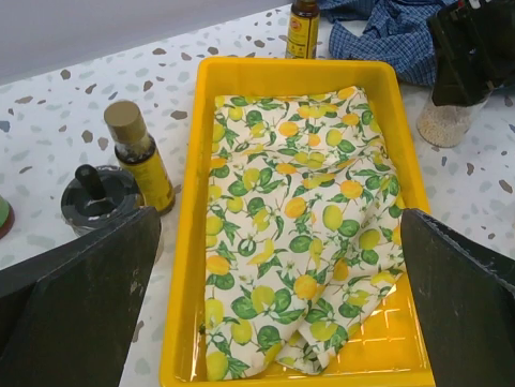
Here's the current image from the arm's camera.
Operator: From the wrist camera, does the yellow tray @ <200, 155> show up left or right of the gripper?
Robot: left
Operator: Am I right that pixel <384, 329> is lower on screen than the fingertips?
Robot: Yes.
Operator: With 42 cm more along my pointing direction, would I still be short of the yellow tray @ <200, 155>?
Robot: No.
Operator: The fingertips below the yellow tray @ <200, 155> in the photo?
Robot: Yes.
